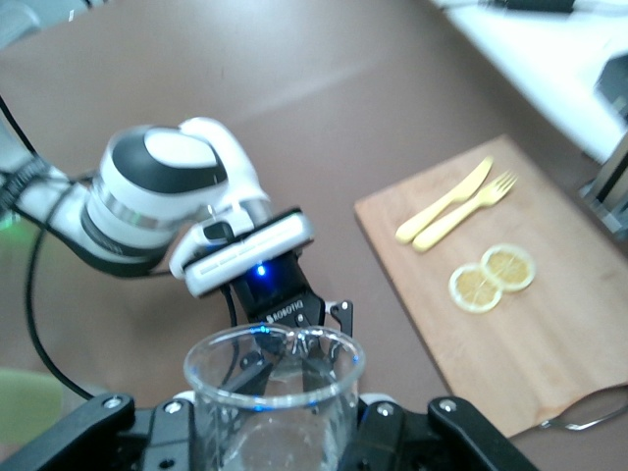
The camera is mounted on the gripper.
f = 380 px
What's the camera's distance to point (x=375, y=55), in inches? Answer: Roughly 28.5 in
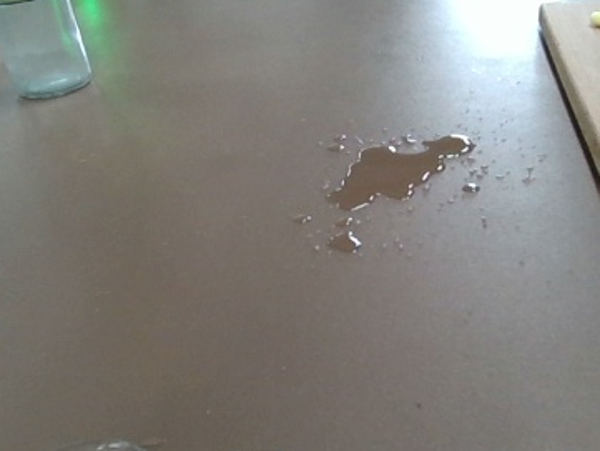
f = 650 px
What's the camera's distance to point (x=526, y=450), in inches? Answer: Roughly 8.2 in
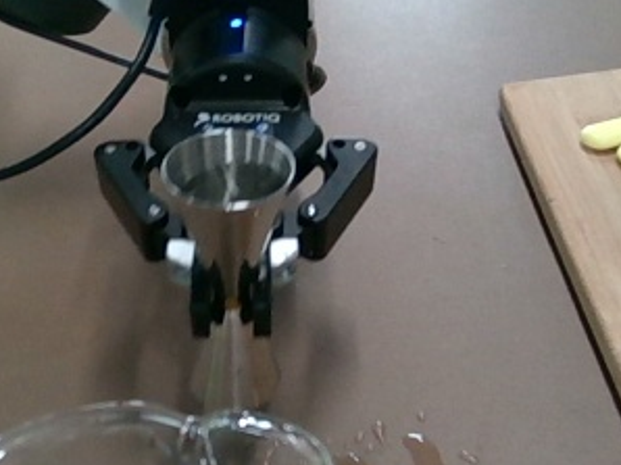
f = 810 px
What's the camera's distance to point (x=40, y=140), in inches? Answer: Roughly 24.3 in
